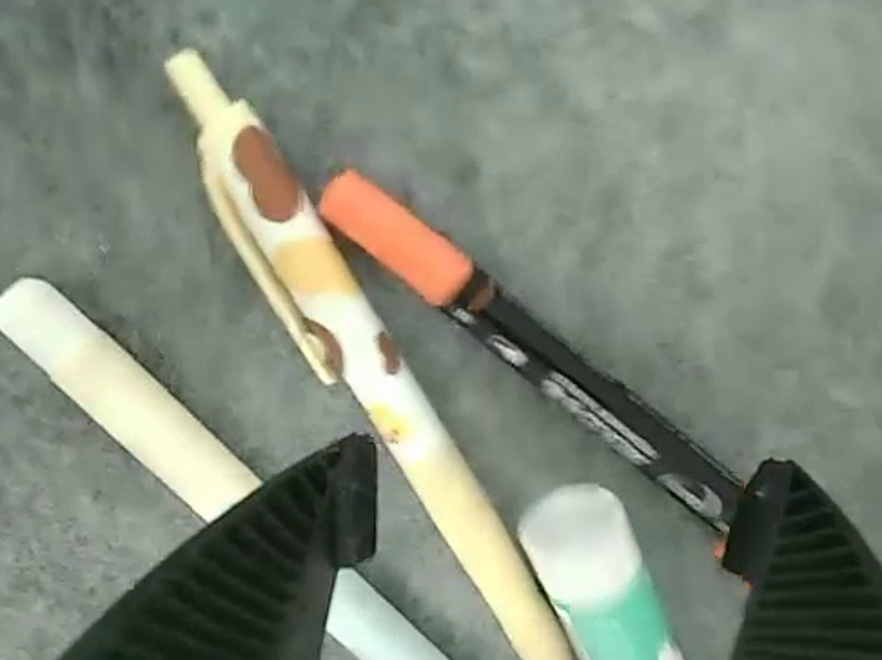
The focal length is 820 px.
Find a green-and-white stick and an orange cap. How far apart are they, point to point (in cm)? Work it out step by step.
Green-and-white stick: pixel (616, 621), depth ≈ 15.1 cm
Orange cap: pixel (400, 238), depth ≈ 13.3 cm
Offset across the image ≈ 7.9 cm
Depth offset = 15.1 − 13.3 = 1.8 cm
Straight-line distance = √(offset across the image² + depth offset²) = √(7.9² + 1.8²) = 8.1 cm
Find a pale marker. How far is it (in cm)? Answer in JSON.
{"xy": [155, 410], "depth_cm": 14.4}
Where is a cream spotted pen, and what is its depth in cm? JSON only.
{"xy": [343, 349], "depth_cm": 13.7}
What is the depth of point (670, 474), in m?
0.151
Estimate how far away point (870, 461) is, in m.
0.159
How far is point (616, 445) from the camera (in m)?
0.150
